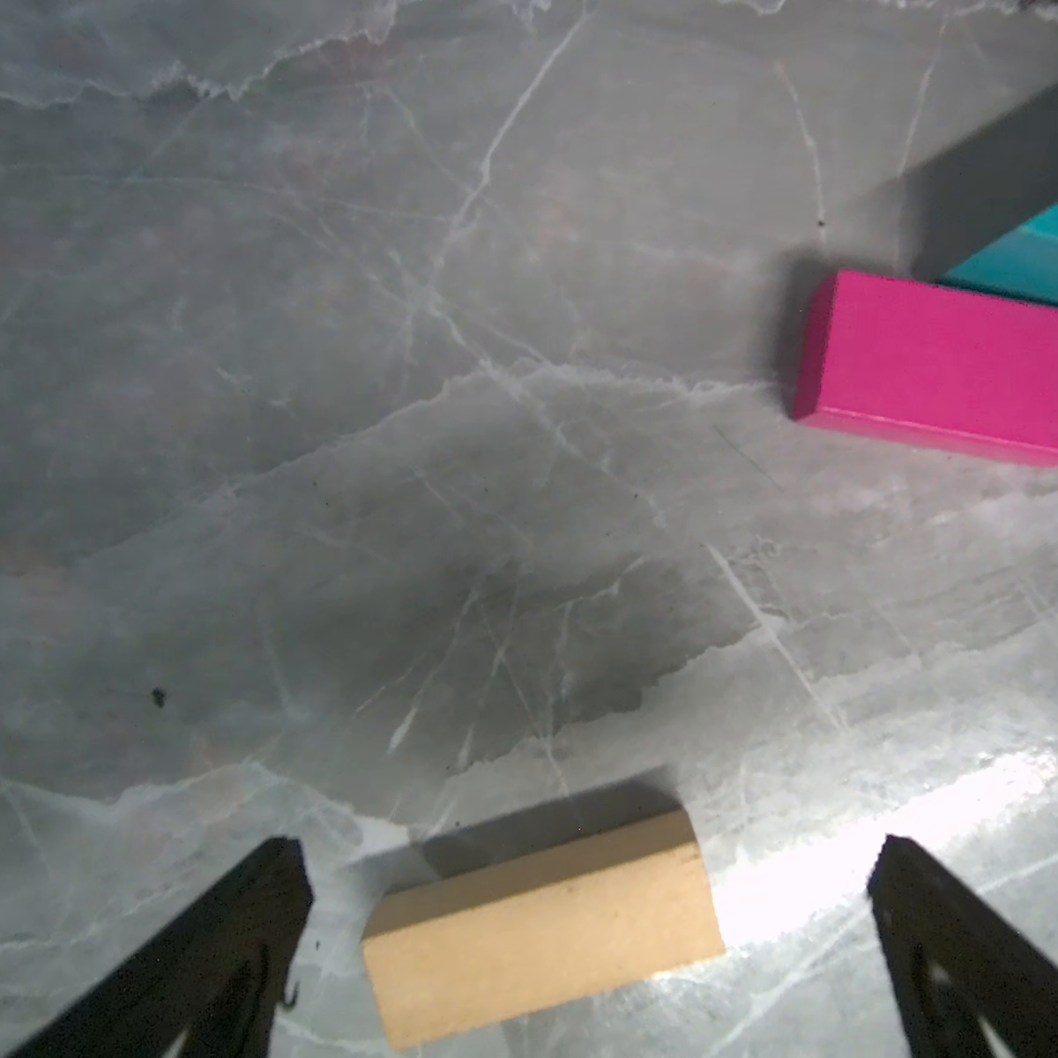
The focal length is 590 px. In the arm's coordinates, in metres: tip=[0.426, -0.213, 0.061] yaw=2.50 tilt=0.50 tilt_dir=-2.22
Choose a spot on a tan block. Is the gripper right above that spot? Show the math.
Tan block: pixel (540, 933)
Going straight down, the gripper lands at: (605, 765)
Offset right in the picture ≈ -0.014 m
Offset up in the picture ≈ -0.029 m
Picture right, in the arm's axes = (cos(yaw), sin(yaw)) = (cos(2.50), sin(2.50)) = (-0.801, 0.598)
Picture up, in the arm's axes = (-sin(yaw), cos(yaw)) = (-0.598, -0.801)
Move = offset right × picture right + offset up × picture up = -0.014 × (-0.801, 0.598) + (-0.029) × (-0.598, -0.801) = (0.029, 0.015) m
Target = tip + move = (0.426, -0.213) + (0.029, 0.015) = (0.455, -0.198) m
Distance to move = √(0.029² + 0.015²) = 0.033 m
Lined up (within 0.02 m)? 0.033 ≥ 0.02, so no
